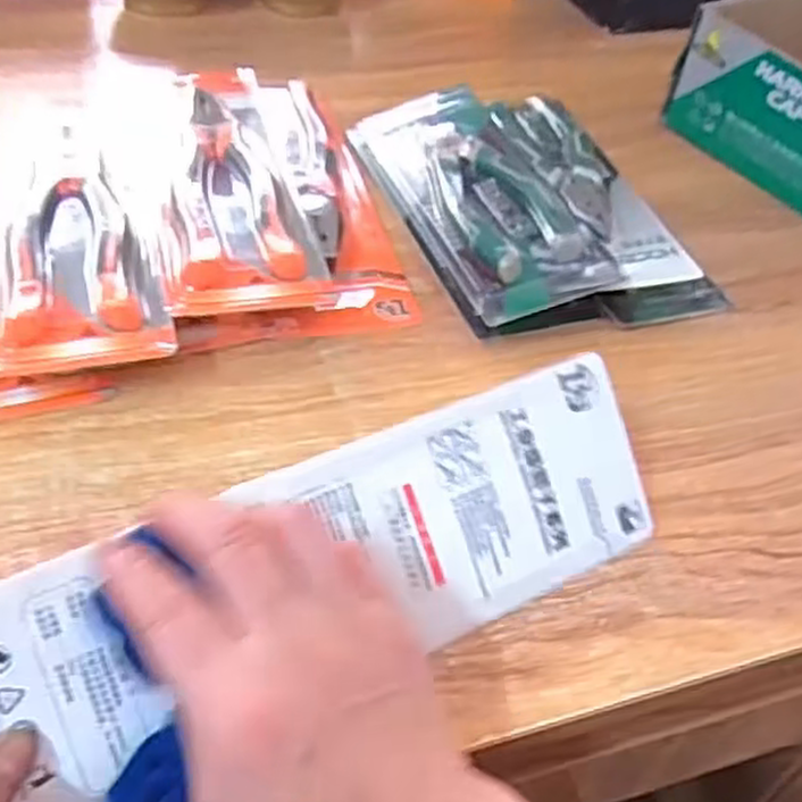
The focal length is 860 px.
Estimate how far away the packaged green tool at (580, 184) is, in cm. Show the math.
Edges: (347, 132), (729, 306)
True span across the view ≈ 25.4 cm
Span in pixels = √((729 - 347)² + (306 - 132)²) = 420 px
Depth = focal length × true span / span in pixels = 860 × 25.4 / 420 = 52.0 cm
